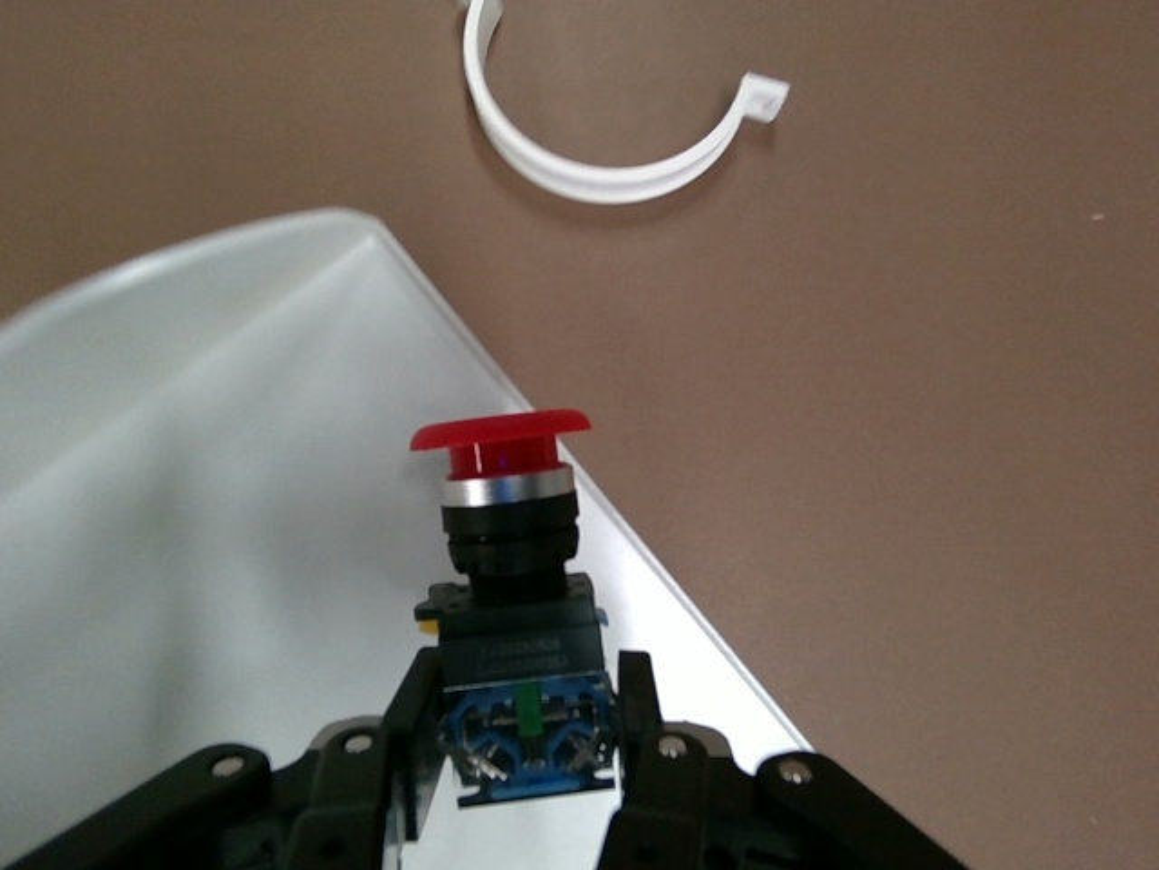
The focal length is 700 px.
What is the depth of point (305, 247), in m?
0.197
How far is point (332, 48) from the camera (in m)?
0.388
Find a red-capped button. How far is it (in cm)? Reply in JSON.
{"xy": [500, 444], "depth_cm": 14.3}
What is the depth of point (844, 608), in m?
0.360
